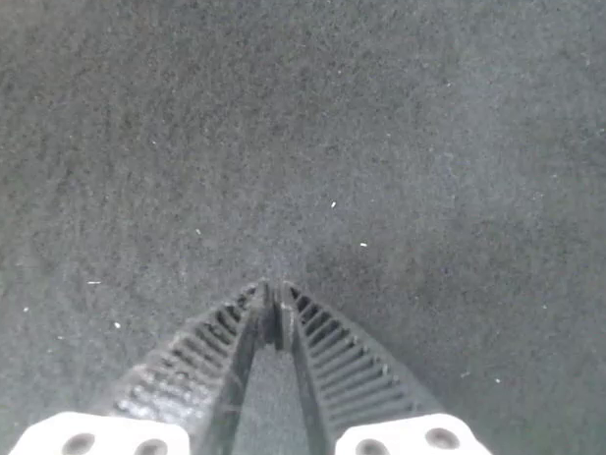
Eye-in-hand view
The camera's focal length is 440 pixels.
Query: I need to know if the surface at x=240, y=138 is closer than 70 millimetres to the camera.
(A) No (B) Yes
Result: A
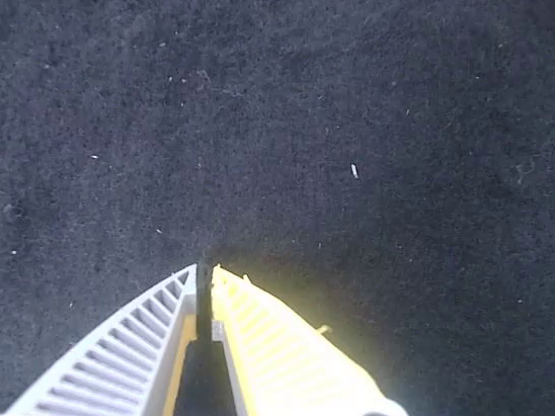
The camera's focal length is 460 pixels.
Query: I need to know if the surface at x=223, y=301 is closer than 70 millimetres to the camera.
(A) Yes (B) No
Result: B
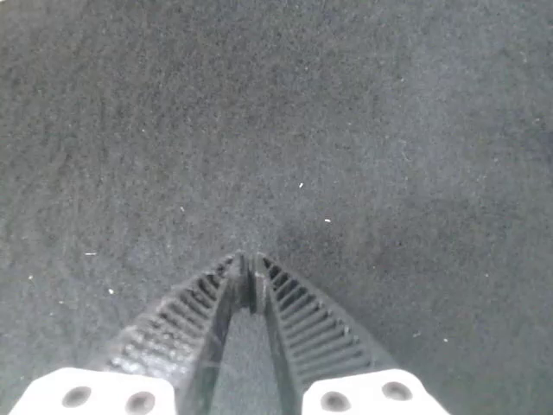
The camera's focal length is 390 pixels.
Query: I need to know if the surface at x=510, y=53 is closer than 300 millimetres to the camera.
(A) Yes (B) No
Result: A
